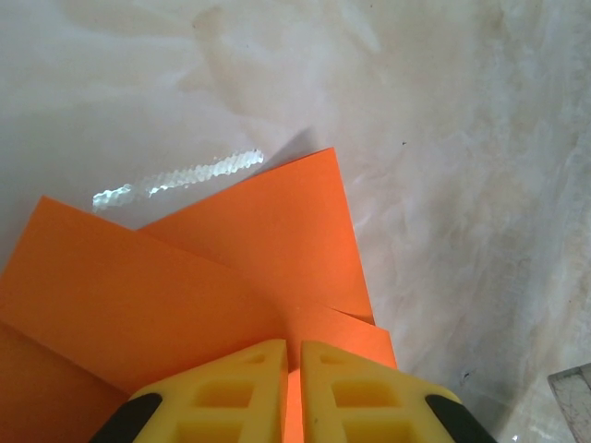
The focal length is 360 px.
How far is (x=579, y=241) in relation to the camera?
0.247m

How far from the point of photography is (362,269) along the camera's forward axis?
10.6 centimetres

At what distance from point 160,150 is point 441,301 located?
12.0 cm

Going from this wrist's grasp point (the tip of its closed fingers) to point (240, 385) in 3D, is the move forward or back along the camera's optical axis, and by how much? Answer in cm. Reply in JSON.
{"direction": "back", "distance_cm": 2.4}

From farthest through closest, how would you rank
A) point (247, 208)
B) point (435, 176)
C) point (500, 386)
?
point (500, 386) > point (435, 176) > point (247, 208)

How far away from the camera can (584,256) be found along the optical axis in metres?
0.256

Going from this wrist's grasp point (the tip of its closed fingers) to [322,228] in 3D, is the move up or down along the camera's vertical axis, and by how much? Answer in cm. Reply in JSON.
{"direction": "up", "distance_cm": 3.3}

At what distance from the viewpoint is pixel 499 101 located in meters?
0.156

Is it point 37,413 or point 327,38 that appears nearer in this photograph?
point 37,413

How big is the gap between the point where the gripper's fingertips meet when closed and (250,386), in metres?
0.027

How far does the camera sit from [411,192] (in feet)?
0.405

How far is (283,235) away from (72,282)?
0.045 metres

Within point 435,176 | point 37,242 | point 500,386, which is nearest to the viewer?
point 37,242

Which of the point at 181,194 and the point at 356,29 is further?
the point at 356,29

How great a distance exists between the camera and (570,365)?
0.260 meters

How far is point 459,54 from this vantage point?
0.134 meters

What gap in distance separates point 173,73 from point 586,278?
1.048 feet

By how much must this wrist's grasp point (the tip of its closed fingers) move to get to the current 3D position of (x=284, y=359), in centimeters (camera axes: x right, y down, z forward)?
(-0.2, -0.3, -0.9)

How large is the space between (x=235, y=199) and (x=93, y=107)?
3.2 centimetres

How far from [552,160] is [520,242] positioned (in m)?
0.057

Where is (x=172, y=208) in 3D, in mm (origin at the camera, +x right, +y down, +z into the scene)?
(-24, -3, 74)

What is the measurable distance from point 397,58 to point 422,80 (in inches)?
0.57

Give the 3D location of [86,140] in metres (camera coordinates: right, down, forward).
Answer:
(-0.036, -0.015, 0.063)

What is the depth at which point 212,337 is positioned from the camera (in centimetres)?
8.0

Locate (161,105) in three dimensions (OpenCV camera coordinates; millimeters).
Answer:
(-25, -23, 71)

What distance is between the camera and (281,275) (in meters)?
0.089

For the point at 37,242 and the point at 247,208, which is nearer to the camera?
the point at 37,242
